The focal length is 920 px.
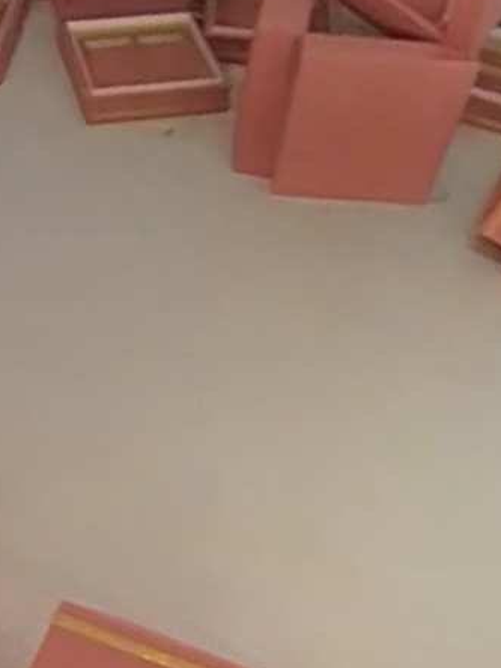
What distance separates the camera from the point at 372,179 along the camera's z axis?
538 millimetres

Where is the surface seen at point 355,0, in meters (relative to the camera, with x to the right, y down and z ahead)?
(0.054, -0.175, 0.521)

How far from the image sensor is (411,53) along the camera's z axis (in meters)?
0.484

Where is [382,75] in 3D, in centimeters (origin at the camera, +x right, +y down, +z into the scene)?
(6.5, -12.8, 49.0)

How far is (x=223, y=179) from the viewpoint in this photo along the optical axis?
54.4 centimetres

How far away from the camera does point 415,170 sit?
53.4cm

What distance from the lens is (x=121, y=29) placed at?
1.965ft

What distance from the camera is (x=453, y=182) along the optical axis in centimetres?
56.1

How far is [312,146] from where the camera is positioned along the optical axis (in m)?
0.523

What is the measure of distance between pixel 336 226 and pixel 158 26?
18.0 centimetres

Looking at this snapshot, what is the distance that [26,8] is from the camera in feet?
2.017

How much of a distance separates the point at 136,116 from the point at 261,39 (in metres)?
0.104

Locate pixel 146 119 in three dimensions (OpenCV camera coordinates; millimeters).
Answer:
(-63, -125, 557)

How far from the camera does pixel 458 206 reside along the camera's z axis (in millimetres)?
556
